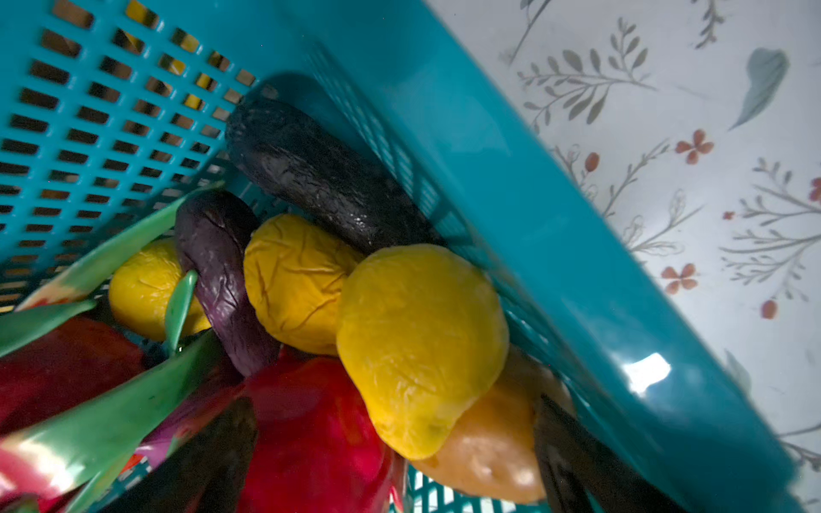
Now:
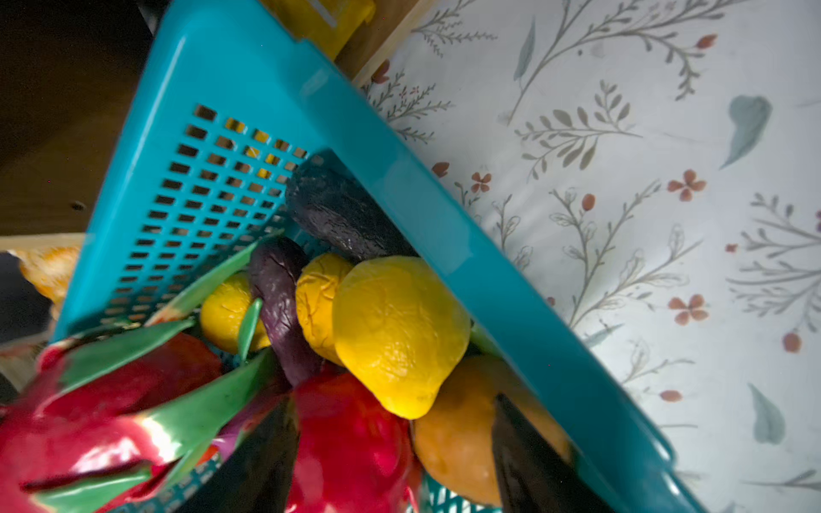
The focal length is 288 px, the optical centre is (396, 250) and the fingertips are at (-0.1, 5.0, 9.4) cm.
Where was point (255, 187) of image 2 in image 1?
[181, 121]
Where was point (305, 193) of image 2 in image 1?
[255, 129]
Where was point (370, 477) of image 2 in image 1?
[350, 487]
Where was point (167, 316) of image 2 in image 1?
[53, 297]
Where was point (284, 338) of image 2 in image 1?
[229, 320]
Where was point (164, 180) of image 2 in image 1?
[25, 91]
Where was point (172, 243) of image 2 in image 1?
[53, 193]
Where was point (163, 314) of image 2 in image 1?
[45, 294]
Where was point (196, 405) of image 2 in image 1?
[107, 413]
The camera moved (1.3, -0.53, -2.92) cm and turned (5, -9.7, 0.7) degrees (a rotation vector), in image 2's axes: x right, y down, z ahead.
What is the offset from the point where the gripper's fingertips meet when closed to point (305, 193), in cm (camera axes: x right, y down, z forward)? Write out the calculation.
Match in image 1: (255, 129)
Lens distortion: small, but non-square pixels can throw off triangulation
Estimated depth: about 16.5 cm
Right of the camera: about -5.2 cm
Down from the camera: about -3.1 cm
Offset = (right, down, depth) - fingertips = (-5.2, -3.1, 16.5) - (-0.1, 5.0, 9.4) = (-5.1, -8.1, 7.1) cm
If I closed now, would that point be between the fingertips? no
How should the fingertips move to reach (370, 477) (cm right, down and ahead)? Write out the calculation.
Match in image 1: (350, 487)
Lens distortion: small
With the camera's turn undone = (350, 487) rotated by (-5, 9.7, -0.7) degrees = (401, 529)
Parallax in y = 529 - 477 = 52 px
Pixels from centre = 529 - 250 = 279 px
Depth = (focal length * move down - pixels from centre * move ahead) / parallax = (288 * (-0.53) - 279 * (-2.92)) / 52 = (-152.64 - (-814.68)) / 52 = 662.04 / 52 = 12.7 cm
Right of the camera: about -1.1 cm
Down from the camera: about 9.4 cm
Offset = (right, down, depth) - fingertips = (-1.1, 9.4, 12.7) - (-0.1, 5.0, 9.4) = (-1.0, 4.4, 3.3) cm
If I closed now, would that point be between the fingertips? no
